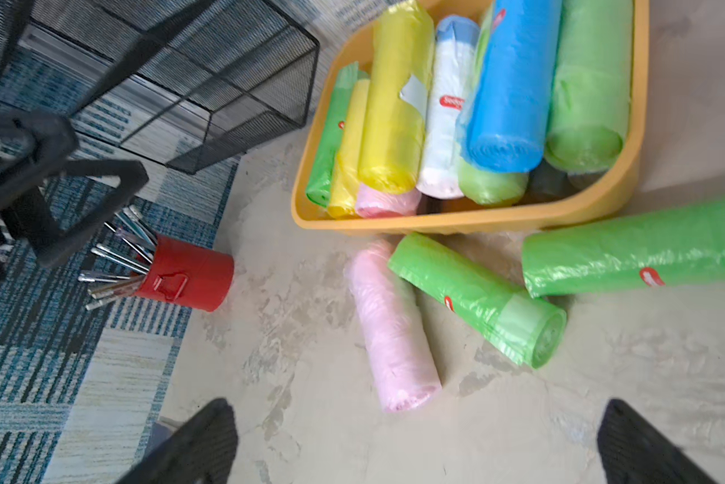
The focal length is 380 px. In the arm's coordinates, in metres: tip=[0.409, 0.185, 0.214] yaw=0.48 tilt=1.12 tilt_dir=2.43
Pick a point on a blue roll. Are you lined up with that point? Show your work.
Blue roll: pixel (509, 117)
Where the gripper would land, going straight down: (616, 441)
Error right in the picture ≈ 0.010 m, ignoring height (the point only appears left of the landing spot because of the viewpoint)
Error up in the picture ≈ 0.147 m
Picture right, in the arm's axes = (cos(yaw), sin(yaw)) = (cos(0.48), sin(0.48)) = (0.887, 0.462)
Picture up, in the arm's axes = (-sin(yaw), cos(yaw)) = (-0.462, 0.887)
Move = error right × picture right + error up × picture up = 0.010 × (0.887, 0.462) + 0.147 × (-0.462, 0.887) = (-0.059, 0.135) m
New position = tip + move = (0.409, 0.185) + (-0.059, 0.135) = (0.350, 0.320) m
Distance to move = √((-0.059)² + 0.135²) = 0.147 m
Lined up (within 0.02 m)? 0.147 ≥ 0.02, so no
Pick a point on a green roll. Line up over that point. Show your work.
Green roll: pixel (520, 324)
Where the gripper would land, going straight down: (616, 441)
Error right in the picture ≈ -0.035 m
Error up in the picture ≈ 0.063 m
Picture right, in the arm's axes = (cos(yaw), sin(yaw)) = (cos(0.48), sin(0.48)) = (0.887, 0.462)
Picture up, in the arm's axes = (-sin(yaw), cos(yaw)) = (-0.462, 0.887)
Move = error right × picture right + error up × picture up = -0.035 × (0.887, 0.462) + 0.063 × (-0.462, 0.887) = (-0.060, 0.040) m
New position = tip + move = (0.409, 0.185) + (-0.060, 0.040) = (0.349, 0.225) m
Distance to move = √((-0.060)² + 0.040²) = 0.072 m
Lined up before the move (within 0.02 m)? 0.072 ≥ 0.02, so no
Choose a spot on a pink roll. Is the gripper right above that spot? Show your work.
Pink roll: pixel (387, 310)
Where the gripper would land, going straight down: (616, 441)
Error right in the picture ≈ -0.152 m
Error up in the picture ≈ 0.093 m
Picture right, in the arm's axes = (cos(yaw), sin(yaw)) = (cos(0.48), sin(0.48)) = (0.887, 0.462)
Picture up, in the arm's axes = (-sin(yaw), cos(yaw)) = (-0.462, 0.887)
Move = error right × picture right + error up × picture up = -0.152 × (0.887, 0.462) + 0.093 × (-0.462, 0.887) = (-0.178, 0.012) m
New position = tip + move = (0.409, 0.185) + (-0.178, 0.012) = (0.231, 0.197) m
Distance to move = √((-0.178)² + 0.012²) = 0.178 m
Lined up (within 0.02 m)? 0.178 ≥ 0.02, so no
